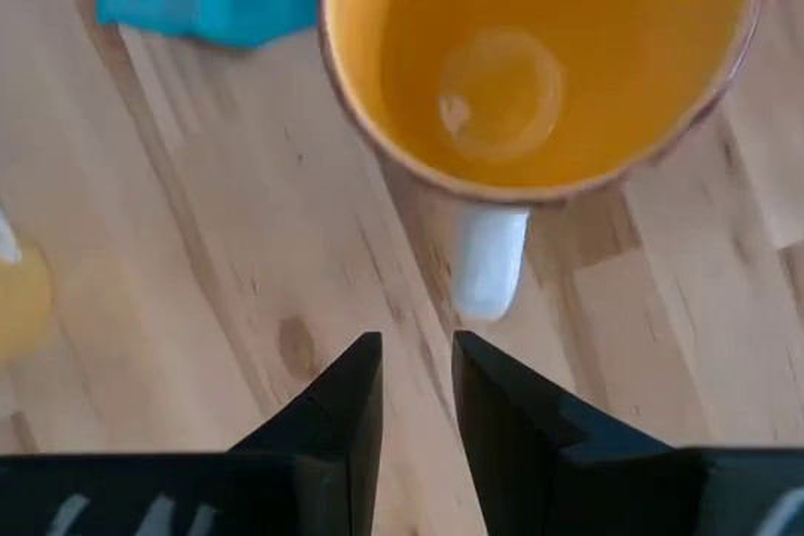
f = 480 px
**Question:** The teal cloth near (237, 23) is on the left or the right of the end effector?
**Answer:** left

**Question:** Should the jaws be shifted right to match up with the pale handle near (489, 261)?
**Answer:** yes

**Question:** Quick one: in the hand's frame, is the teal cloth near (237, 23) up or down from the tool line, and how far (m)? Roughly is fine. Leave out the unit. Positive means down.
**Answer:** -0.08

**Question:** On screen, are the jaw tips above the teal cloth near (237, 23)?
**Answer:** no

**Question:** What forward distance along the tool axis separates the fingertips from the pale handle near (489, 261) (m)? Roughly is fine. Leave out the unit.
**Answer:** 0.02

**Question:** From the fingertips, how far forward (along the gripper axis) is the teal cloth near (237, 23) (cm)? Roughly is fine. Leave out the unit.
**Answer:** 13

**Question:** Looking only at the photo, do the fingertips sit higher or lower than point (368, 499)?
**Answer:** higher

